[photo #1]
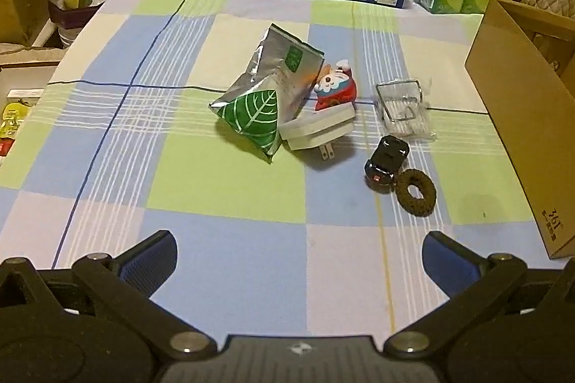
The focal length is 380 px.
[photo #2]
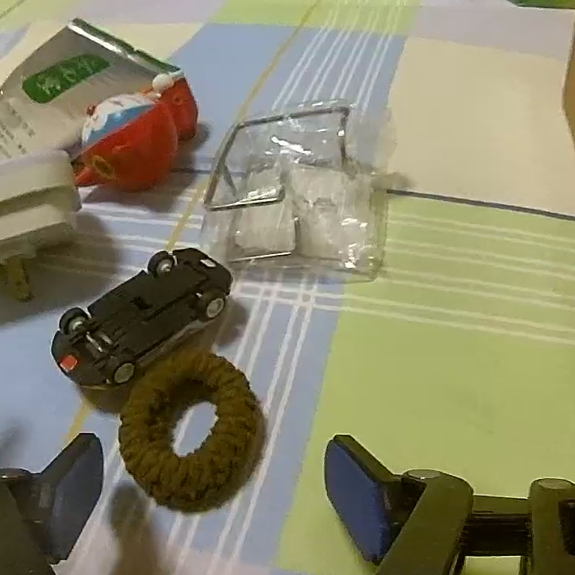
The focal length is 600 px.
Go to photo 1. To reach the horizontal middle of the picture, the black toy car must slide left.
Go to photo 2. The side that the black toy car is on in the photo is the left.
